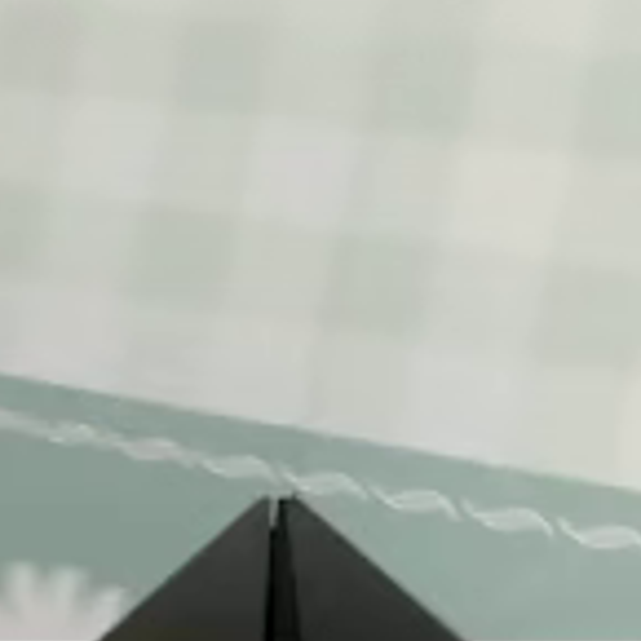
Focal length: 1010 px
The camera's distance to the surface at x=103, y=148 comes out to 413 millimetres.
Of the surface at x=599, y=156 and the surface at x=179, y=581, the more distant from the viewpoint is the surface at x=599, y=156.
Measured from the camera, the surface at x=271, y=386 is 399 millimetres away.
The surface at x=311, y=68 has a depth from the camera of 399 millimetres.
